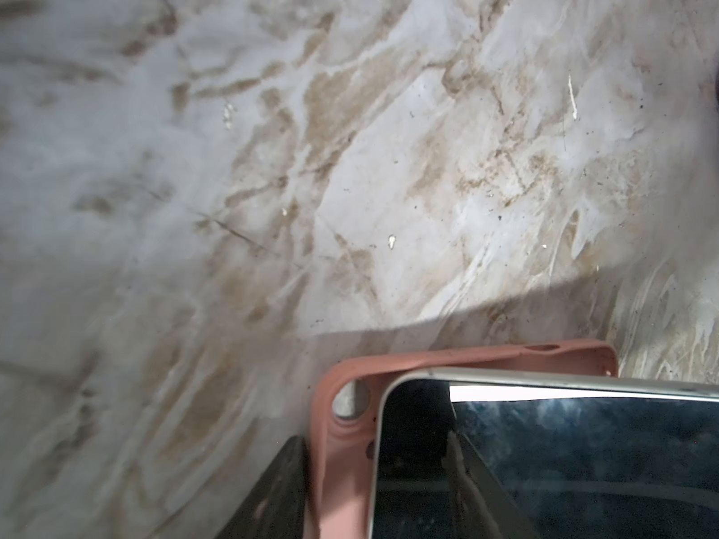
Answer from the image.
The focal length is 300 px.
Work out how far the pink phone case located at (342, 490) is from the camera's viewpoint. 0.094 metres
Which is the more distant of pixel (351, 492) and pixel (489, 142)? Pixel (489, 142)
Depth estimate for pixel (35, 98), please. 0.075 metres
The pink phone case located at (342, 490) is how far from pixel (368, 355)? 0.039 metres
How far into the scene is pixel (207, 311), counting from the camera? 0.088 metres
At what distance from the camera does pixel (508, 453) appear? 0.095 metres
Let me know the depth of pixel (368, 355). 0.104 metres
From this vantage point, how far off is pixel (468, 22)? 0.114 metres
